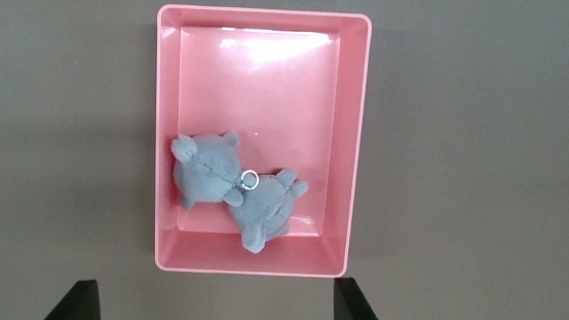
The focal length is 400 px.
- Compared with the grey plush toy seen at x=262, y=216, does the teal plush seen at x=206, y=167 have more room between it and the photo's top edge?
A. no
B. yes
- A. no
- If the photo were rotated 90 degrees clockwise, which would be further right: the teal plush or the grey plush toy?
A. the grey plush toy
B. the teal plush
- B. the teal plush
